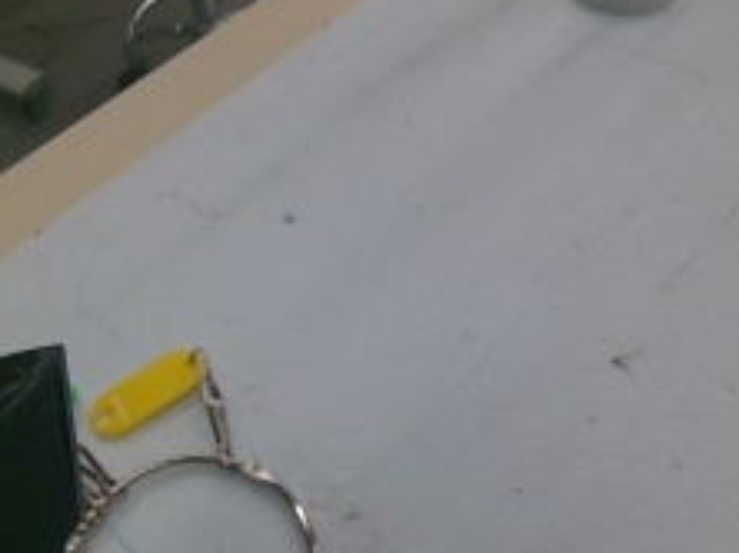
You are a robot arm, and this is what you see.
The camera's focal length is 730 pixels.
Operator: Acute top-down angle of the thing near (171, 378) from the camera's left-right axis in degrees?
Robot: 35
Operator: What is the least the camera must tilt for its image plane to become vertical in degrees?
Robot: 51
